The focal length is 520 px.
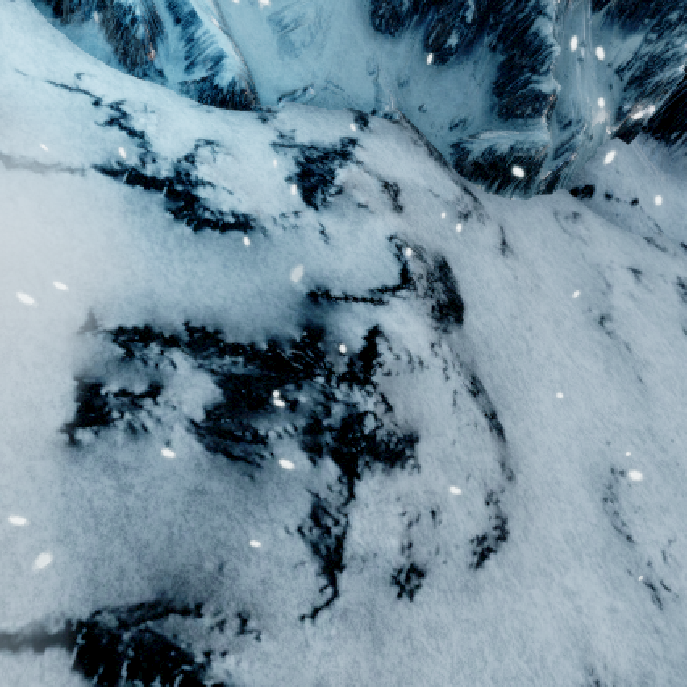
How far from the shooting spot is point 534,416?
5.60 m

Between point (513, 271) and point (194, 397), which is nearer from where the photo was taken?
point (194, 397)

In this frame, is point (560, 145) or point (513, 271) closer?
point (513, 271)

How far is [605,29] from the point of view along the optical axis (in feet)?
29.3

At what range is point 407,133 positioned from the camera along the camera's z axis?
22.6 feet

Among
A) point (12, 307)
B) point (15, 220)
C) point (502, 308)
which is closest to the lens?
point (12, 307)

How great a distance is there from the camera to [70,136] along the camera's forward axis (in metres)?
4.31

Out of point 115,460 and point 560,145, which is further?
point 560,145

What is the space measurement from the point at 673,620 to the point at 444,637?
2.77m

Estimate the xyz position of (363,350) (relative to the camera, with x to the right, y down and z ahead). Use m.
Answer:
(0.14, 0.07, 4.46)

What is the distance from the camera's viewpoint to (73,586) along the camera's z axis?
2687 mm

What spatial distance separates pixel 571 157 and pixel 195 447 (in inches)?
299

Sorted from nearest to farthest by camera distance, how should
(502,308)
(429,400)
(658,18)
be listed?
(429,400)
(502,308)
(658,18)

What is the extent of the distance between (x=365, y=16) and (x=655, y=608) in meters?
7.35

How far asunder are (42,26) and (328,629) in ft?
19.1

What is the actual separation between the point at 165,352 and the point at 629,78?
924 cm

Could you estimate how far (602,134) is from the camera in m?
9.42

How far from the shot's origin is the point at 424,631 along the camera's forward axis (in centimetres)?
351

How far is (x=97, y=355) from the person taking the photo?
345 centimetres

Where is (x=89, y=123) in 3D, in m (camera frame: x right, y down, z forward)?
(-2.31, -1.99, 4.46)

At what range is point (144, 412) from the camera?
11.0 feet

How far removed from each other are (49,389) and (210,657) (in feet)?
6.33

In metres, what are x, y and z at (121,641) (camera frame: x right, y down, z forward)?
(-1.22, 1.63, 2.64)
